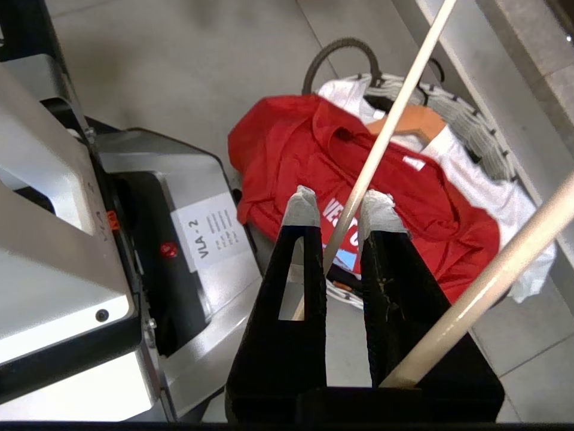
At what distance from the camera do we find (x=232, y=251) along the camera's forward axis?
59.8 cm

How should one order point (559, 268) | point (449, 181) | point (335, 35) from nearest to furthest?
point (449, 181)
point (559, 268)
point (335, 35)

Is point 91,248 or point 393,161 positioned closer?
point 91,248

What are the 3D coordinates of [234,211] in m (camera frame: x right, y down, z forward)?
(-0.080, -0.007, 0.611)

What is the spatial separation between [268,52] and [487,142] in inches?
23.06

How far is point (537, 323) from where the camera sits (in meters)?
0.829

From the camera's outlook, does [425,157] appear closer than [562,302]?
Yes

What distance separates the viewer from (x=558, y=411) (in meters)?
0.783

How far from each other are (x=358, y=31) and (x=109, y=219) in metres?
0.832

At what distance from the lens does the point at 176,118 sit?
2.976 feet

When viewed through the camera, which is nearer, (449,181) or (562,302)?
(449,181)

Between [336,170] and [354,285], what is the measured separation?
0.495ft

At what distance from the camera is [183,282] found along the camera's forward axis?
1.932 feet

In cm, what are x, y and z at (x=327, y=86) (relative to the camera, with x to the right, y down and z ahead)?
(6.2, -19.2, 57.7)

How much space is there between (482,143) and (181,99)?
0.658 m

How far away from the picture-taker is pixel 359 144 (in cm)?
53.4

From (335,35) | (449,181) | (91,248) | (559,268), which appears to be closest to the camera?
(91,248)

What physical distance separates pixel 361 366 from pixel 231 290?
0.369 m

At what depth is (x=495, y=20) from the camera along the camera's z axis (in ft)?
2.382

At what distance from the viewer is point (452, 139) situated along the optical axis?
1.842 ft

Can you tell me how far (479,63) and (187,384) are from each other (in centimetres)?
86.0

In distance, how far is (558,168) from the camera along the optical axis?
74.6 centimetres

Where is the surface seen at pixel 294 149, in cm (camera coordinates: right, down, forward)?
(1.1, -8.8, 52.0)
